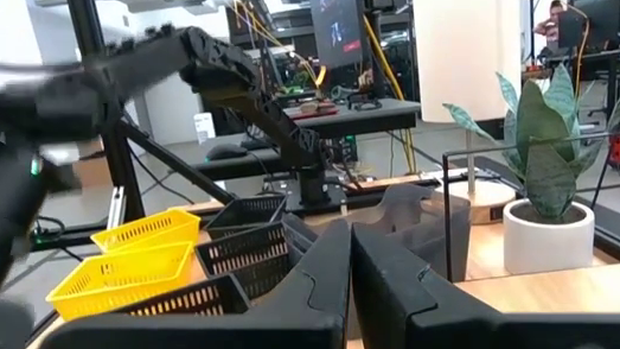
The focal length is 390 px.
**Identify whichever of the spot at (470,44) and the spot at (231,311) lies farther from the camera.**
spot at (470,44)

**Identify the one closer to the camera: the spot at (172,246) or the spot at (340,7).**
spot at (172,246)

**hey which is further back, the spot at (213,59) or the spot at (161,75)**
spot at (213,59)

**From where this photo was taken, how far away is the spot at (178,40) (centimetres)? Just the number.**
42.2

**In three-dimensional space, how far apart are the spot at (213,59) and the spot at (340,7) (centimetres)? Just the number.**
85.1

